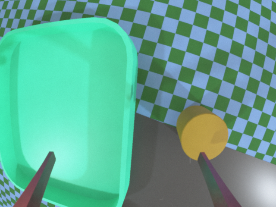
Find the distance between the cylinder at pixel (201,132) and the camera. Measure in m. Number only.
0.122
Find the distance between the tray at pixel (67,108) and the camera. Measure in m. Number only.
0.178
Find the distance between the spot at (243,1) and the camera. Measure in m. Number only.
0.140
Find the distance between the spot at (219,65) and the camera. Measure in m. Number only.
0.154
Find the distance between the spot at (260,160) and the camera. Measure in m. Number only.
0.159
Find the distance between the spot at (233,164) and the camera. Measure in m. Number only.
0.164
